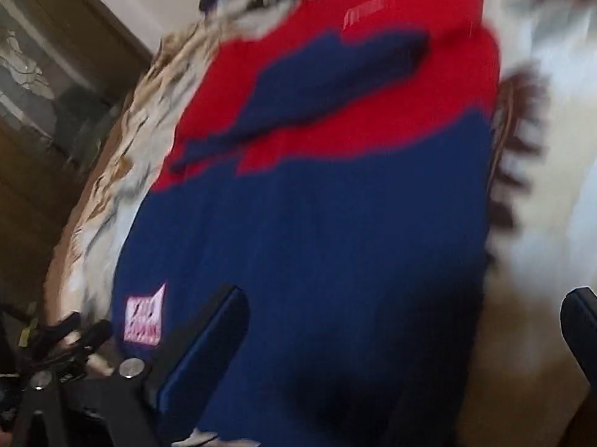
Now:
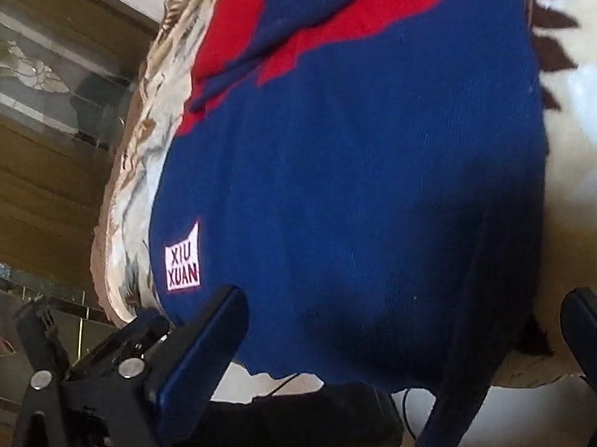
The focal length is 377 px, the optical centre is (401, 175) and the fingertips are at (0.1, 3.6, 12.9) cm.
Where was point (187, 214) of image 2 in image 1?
[155, 274]
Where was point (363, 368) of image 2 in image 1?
[304, 443]
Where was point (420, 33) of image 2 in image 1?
[391, 171]
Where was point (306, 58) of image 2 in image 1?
[284, 164]
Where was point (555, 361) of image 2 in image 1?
out of view
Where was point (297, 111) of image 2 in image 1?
[271, 214]
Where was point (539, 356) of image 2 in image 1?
out of view
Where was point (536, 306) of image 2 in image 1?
[458, 421]
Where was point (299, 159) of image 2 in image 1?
[268, 261]
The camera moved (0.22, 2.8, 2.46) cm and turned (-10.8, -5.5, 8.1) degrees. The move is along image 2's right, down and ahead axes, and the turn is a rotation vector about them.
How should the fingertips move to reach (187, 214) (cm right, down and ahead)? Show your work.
In image 1: (155, 274)
Lens distortion: too large to triangulate
Depth ≈ 28.8 cm
Right of the camera ≈ -18.6 cm
Down from the camera ≈ 3.4 cm
Offset = (right, down, depth) - fingertips = (-18.6, 3.4, 28.8) - (0.1, 3.6, 12.9) = (-18.7, -0.2, 15.9) cm
If I closed now, would that point be between the fingertips? no
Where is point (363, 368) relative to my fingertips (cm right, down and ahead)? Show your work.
In image 1: (304, 443)
Lens distortion: too large to triangulate
Depth ≈ 15.9 cm
Right of the camera ≈ -1.8 cm
Down from the camera ≈ 9.0 cm
Offset = (right, down, depth) - fingertips = (-1.8, 9.0, 15.9) - (0.1, 3.6, 12.9) = (-1.9, 5.4, 3.0) cm
If I closed now, would that point be between the fingertips? no
